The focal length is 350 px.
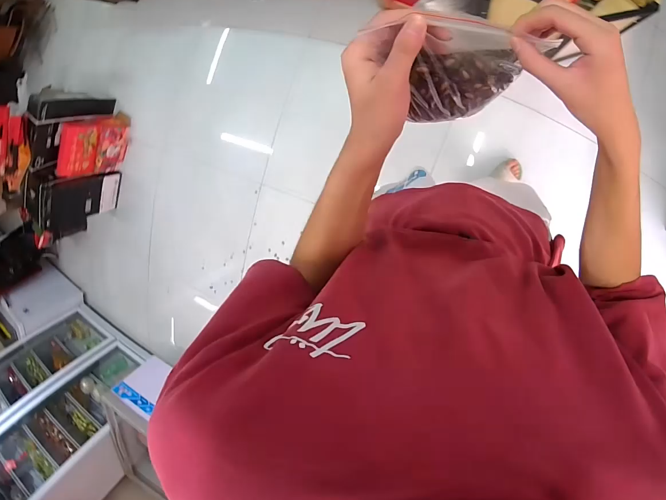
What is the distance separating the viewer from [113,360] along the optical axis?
244.7 centimetres

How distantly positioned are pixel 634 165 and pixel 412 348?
10.61 inches

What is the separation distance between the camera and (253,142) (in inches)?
71.29

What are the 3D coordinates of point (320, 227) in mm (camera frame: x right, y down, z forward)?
(-14, -25, 392)

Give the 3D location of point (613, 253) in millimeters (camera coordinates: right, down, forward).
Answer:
(314, -1, 305)

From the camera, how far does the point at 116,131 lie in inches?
77.58

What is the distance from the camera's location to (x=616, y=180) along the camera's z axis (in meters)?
0.24

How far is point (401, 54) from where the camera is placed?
24.8 cm

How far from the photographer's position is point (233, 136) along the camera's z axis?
1830 millimetres

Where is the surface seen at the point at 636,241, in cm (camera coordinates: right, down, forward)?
(34.1, -1.5, 29.1)

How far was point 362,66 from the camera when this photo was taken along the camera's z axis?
0.27m

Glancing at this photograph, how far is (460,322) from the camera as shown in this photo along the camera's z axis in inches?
11.84

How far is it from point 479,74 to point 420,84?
2.33 inches

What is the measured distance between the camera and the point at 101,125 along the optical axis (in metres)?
2.00
